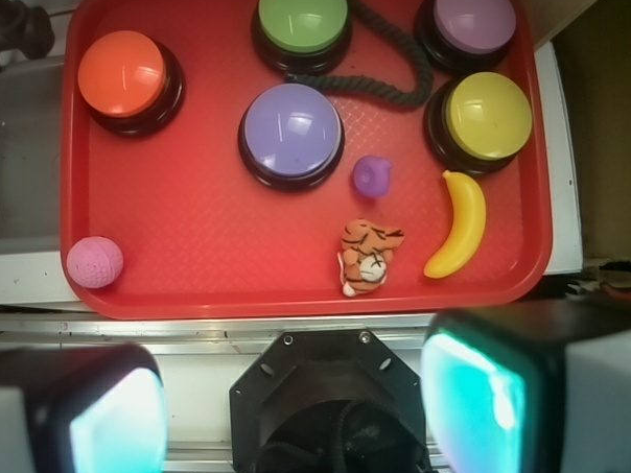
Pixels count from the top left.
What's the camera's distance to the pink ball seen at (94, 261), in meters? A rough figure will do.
Depth: 0.25 meters.
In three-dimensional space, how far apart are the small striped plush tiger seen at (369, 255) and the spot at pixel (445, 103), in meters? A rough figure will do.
approx 0.14 meters
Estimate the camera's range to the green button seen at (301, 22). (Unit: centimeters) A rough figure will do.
Close to 27 centimeters.
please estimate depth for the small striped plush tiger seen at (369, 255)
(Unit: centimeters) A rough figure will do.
It's roughly 27 centimeters from the lens.
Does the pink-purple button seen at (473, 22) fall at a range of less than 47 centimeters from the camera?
yes
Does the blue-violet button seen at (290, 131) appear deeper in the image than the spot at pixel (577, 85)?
no
